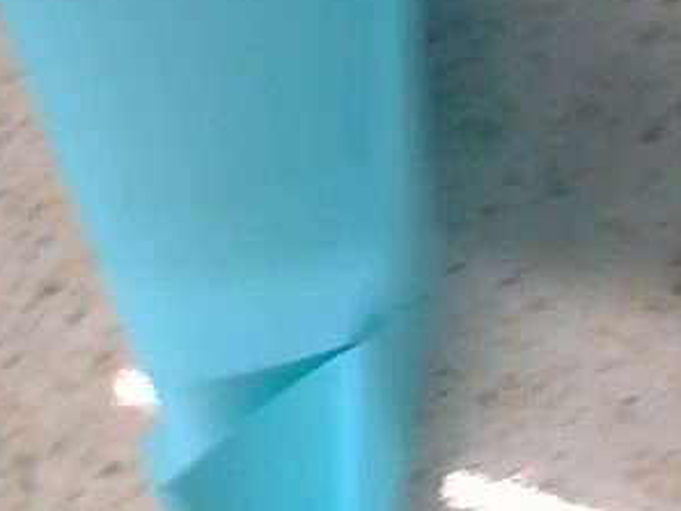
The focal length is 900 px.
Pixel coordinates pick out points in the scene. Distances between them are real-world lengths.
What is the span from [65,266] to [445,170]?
0.268 ft

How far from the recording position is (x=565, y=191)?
155 millimetres

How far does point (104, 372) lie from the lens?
191 mm

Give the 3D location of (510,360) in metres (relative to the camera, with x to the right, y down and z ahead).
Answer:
(0.031, 0.019, 0.163)

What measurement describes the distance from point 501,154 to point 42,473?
12.0 cm

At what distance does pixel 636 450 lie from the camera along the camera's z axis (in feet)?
0.52

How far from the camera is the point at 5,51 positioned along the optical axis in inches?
7.37

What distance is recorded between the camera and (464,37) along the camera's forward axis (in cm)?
15.7

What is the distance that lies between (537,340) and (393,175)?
0.04 meters

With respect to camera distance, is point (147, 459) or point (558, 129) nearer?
point (558, 129)

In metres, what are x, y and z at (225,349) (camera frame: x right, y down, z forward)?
(-0.021, 0.018, 0.174)

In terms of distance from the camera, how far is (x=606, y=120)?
151 millimetres

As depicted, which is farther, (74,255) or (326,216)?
(74,255)

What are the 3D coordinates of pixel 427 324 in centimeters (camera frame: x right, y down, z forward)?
(1.6, 1.3, 16.7)

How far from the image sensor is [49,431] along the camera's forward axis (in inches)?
7.78

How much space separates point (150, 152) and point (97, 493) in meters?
0.08

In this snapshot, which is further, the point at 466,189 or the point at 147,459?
the point at 147,459

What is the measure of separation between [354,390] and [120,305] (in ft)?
0.17

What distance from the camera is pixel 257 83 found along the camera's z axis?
0.16 metres

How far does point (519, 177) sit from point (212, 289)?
0.06m

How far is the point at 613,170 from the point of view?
0.499 feet
